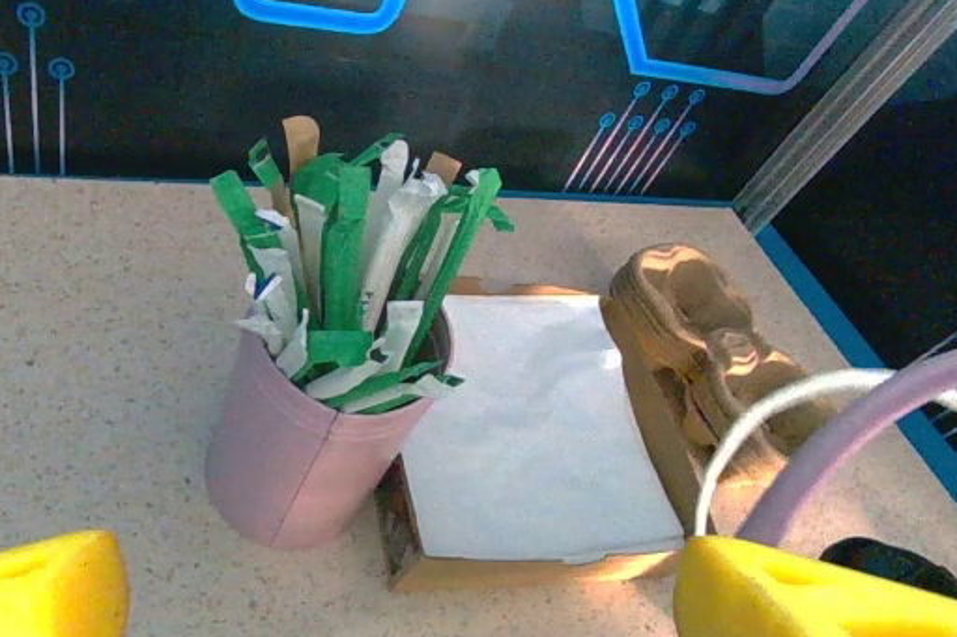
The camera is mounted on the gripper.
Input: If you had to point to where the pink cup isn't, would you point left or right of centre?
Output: right
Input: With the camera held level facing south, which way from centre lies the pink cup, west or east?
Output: east
